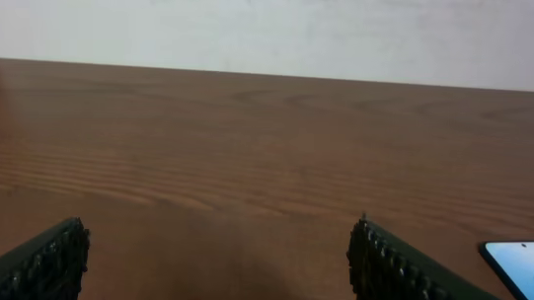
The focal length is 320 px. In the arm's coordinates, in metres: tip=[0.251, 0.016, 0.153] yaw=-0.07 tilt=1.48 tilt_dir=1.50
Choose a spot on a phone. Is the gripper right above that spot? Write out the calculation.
Phone: pixel (509, 256)
Where the gripper would land: below the image
Gap right in the image ≈ 0.253 m
Gap up in the image ≈ 0.110 m
Image right, in the arm's axes = (cos(yaw), sin(yaw)) = (cos(-0.07), sin(-0.07)) = (0.998, -0.070)
Image up, in the arm's axes = (-sin(yaw), cos(yaw)) = (0.070, 0.998)
Move = gap right * image right + gap up * image up = 0.253 * (0.998, -0.070) + 0.110 * (0.070, 0.998) = (0.260, 0.092) m
Goal = tip + move = (0.251, 0.016) + (0.260, 0.092) = (0.511, 0.108) m
Length of the move = sqrt(0.260^2 + 0.092^2) = 0.276 m
Lined up (within 0.02 m)? 0.276 >= 0.02, so no
